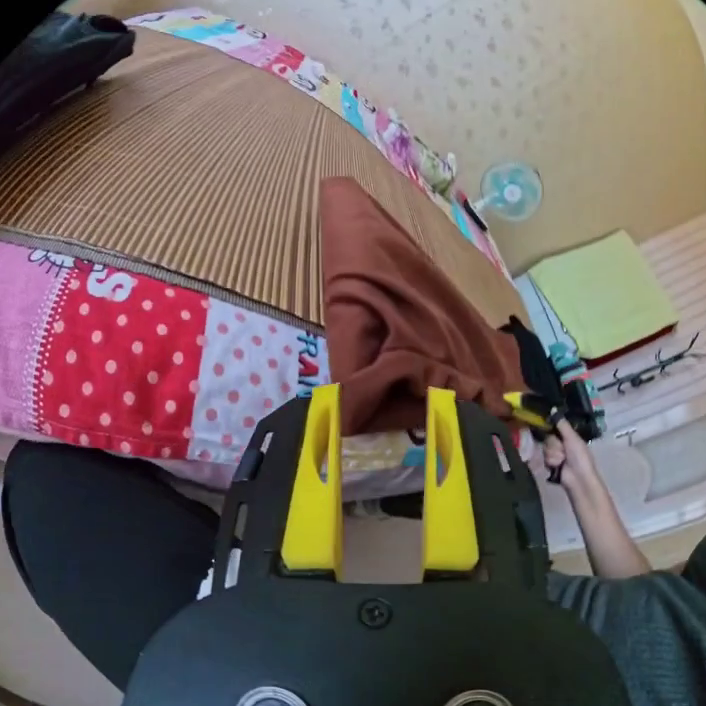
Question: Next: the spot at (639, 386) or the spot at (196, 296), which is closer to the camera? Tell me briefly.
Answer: Closer: the spot at (196, 296)

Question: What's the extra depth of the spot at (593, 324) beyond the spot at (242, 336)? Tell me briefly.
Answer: Around 1.63 meters, I think.

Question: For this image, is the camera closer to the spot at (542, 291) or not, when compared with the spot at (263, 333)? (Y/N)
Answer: N

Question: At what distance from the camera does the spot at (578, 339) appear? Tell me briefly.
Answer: I'd say 1.91 meters.

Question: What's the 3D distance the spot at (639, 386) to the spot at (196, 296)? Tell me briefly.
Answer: About 3.11 meters, straight-line.

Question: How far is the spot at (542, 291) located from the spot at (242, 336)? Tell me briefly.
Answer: Estimated: 2.78 meters.

